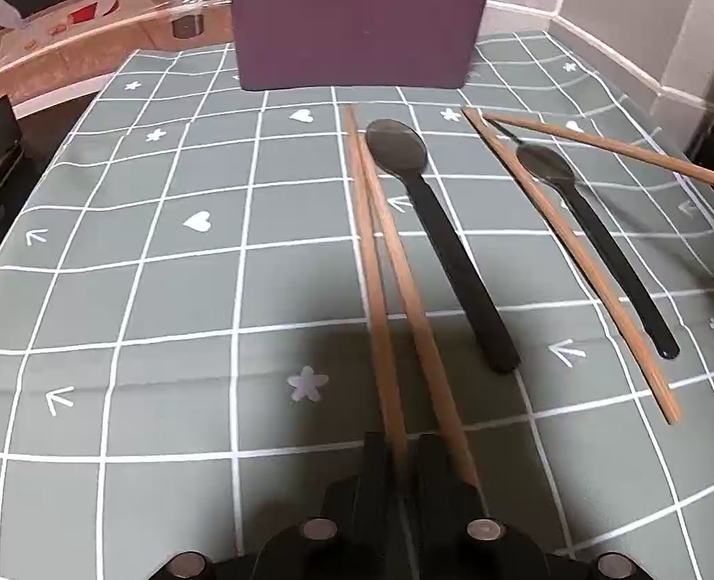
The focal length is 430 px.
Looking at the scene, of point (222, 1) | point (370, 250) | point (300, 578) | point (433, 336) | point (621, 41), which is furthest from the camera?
point (222, 1)

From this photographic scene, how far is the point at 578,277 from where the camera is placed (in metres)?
0.178

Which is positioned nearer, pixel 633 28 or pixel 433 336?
pixel 433 336

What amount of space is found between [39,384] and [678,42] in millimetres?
449

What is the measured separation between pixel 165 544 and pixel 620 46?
46.4 cm

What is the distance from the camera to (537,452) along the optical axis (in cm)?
12.5

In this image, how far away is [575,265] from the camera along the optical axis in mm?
184

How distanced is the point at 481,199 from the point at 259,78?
19.7 centimetres

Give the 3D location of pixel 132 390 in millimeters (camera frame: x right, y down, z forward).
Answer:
(-82, 34, 137)

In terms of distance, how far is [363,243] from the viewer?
184mm

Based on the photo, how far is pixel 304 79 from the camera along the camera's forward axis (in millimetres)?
297

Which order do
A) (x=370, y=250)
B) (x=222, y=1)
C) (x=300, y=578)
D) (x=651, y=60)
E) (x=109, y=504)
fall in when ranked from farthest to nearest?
(x=222, y=1) → (x=651, y=60) → (x=370, y=250) → (x=109, y=504) → (x=300, y=578)

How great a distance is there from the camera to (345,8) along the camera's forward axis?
254mm

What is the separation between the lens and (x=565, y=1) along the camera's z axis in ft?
1.169

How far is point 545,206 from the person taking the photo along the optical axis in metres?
0.205

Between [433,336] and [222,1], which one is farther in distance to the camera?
[222,1]

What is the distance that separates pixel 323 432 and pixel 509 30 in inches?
17.78

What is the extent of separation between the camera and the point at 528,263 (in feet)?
0.598

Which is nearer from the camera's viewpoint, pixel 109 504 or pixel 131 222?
pixel 109 504

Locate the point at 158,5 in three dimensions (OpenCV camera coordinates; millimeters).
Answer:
(-209, -295, 332)

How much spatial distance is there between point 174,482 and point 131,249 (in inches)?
4.59

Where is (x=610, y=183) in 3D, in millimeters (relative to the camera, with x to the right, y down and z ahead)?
(160, -73, 235)
